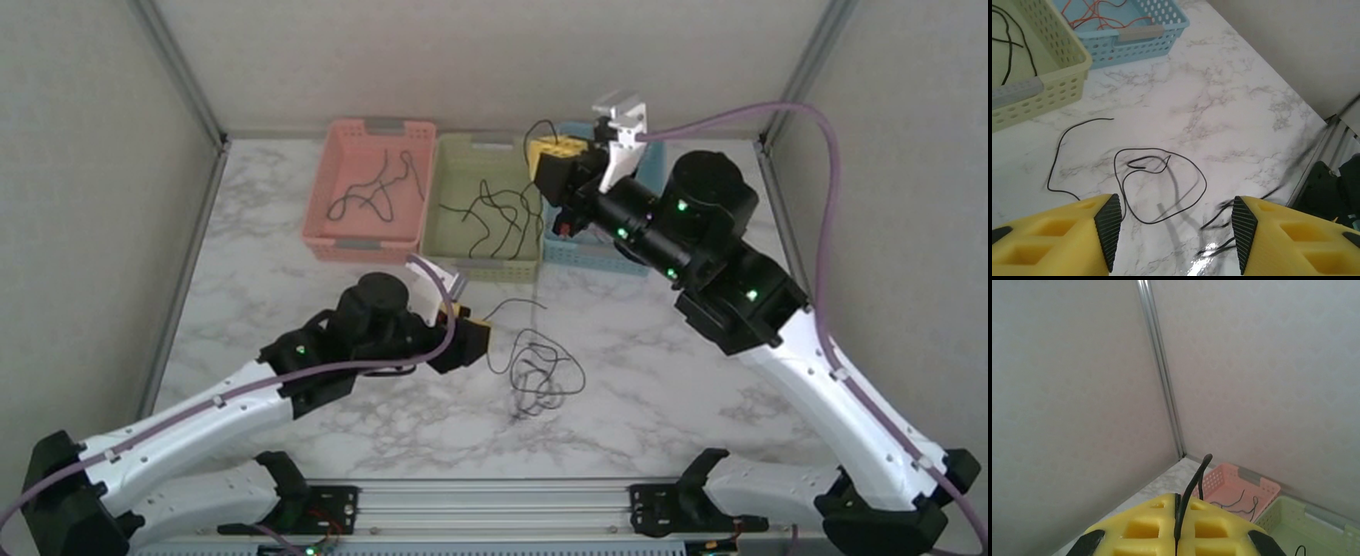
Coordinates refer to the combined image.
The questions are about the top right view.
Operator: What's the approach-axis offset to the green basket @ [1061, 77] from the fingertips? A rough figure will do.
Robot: Around 17 cm to go.
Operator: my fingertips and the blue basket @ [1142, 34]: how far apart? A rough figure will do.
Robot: Around 30 cm, I'd say.
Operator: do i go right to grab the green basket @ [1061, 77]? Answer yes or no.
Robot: no
